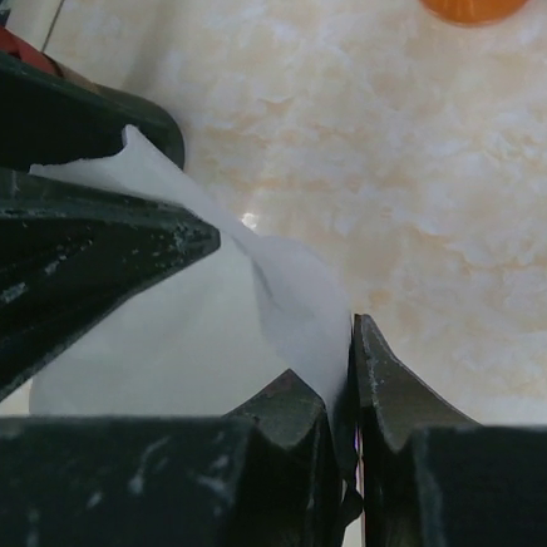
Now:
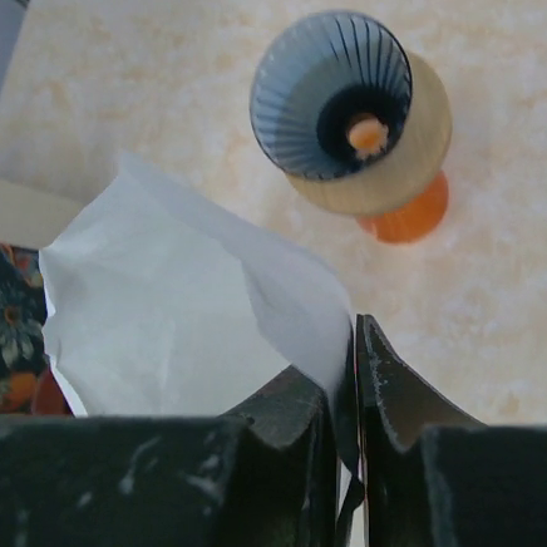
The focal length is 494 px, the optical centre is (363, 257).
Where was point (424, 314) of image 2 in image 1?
[472, 120]
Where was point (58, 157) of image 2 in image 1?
out of view
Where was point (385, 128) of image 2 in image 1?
out of view
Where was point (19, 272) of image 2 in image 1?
out of view
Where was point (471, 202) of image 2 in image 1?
out of view
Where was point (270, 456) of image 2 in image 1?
on the gripper
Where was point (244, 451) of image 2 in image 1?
on the gripper
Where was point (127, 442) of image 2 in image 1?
on the gripper
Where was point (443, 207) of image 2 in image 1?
out of view
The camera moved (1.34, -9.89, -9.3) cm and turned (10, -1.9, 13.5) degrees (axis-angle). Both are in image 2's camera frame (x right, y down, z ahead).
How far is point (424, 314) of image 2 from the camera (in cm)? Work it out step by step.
Match in image 1: (472, 120)
Lens distortion: small
Corrected for the turn = (472, 120) rotated by (-10, 1.9, -13.5) degrees = (461, 185)
Shift in y = 185 - 314 = -129 px
Pixels from centre = 185 - 257 = -72 px
Depth = (focal length × move down - pixels from centre × move ahead) / shift = (494 × (-9.89) - (-72) × (-9.3)) / (-129) = (-4885.66 - 669.6) / (-129) = -5555.26 / (-129) = 43.1 cm
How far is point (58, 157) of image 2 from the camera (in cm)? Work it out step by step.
Match in image 1: out of view, so can't triangulate
Depth by eye ≈ 58.5 cm
